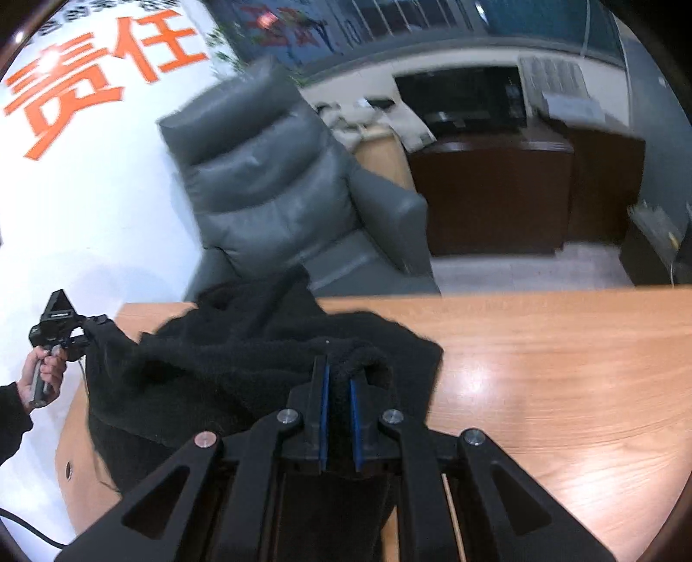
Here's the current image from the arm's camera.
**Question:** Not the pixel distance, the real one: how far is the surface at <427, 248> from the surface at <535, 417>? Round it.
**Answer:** 0.54 meters.

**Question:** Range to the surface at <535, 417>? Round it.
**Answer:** 0.15 meters.

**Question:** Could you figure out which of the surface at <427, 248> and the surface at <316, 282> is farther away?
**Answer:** The surface at <316, 282>.

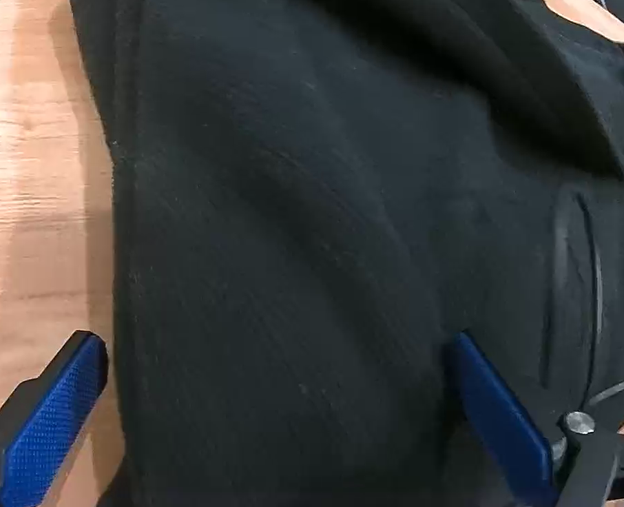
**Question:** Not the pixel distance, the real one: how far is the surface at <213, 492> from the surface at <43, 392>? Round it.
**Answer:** 0.05 meters.

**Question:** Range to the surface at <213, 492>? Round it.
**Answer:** 0.10 meters.

